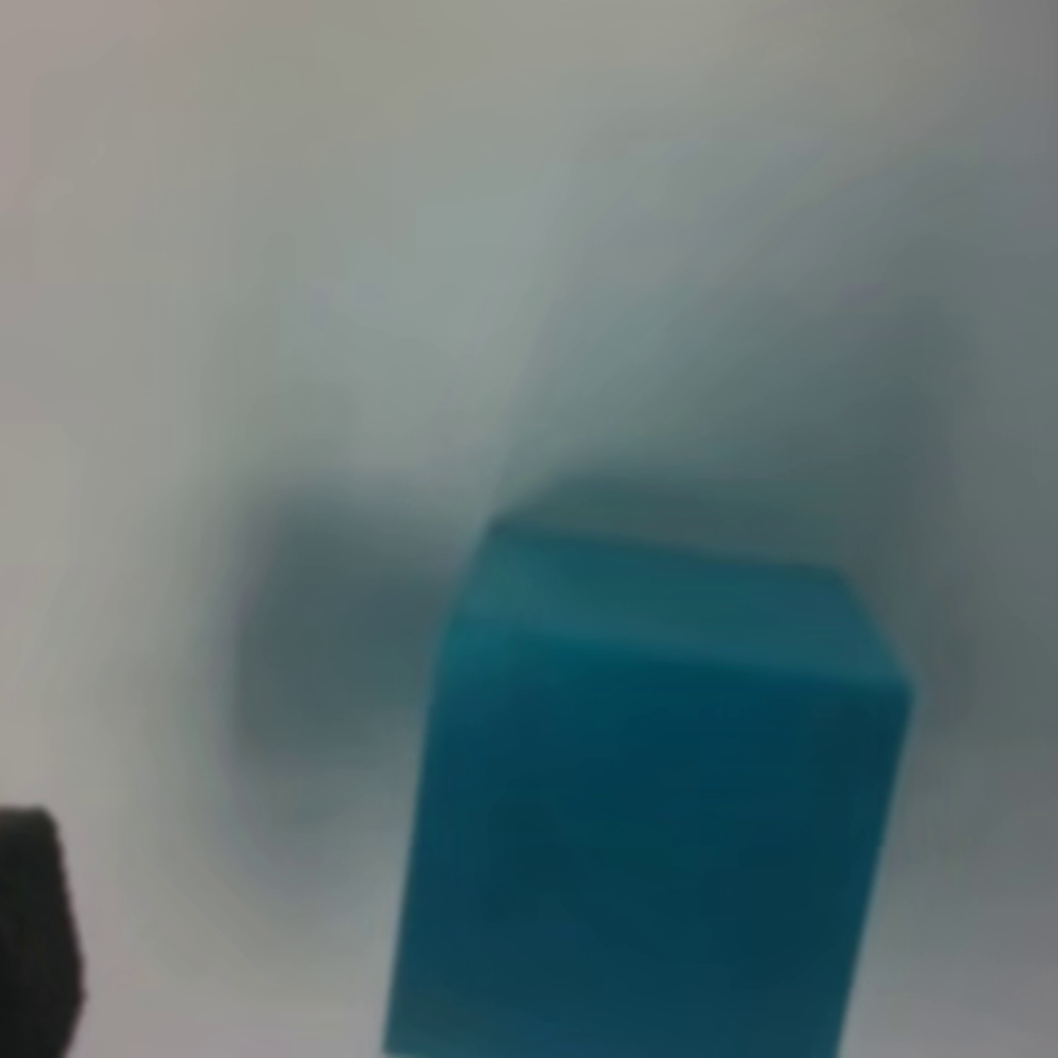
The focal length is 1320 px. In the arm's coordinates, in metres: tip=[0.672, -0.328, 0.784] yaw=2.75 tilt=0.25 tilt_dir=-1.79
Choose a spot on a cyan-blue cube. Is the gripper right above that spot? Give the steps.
Cyan-blue cube: pixel (646, 796)
Spot straight below the gripper: (605, 877)
Gap right in the image ≈ 0.003 m
Gap up in the image ≈ 0.010 m
Image right, in the arm's axes = (cos(yaw), sin(yaw)) = (cos(2.75), sin(2.75)) = (-0.924, 0.382)
Image up, in the arm's axes = (-sin(yaw), cos(yaw)) = (-0.382, -0.924)
Move = gap right × image right + gap up × image up = 0.003 × (-0.924, 0.382) + 0.010 × (-0.382, -0.924) = (-0.007, -0.008) m
Target = tip + move = (0.672, -0.328) + (-0.007, -0.008) = (0.665, -0.336) m
Distance to move = √((-0.007)² + (-0.008)²) = 0.011 m
Lined up (within 0.02 m)? 0.011 < 0.02, so yes
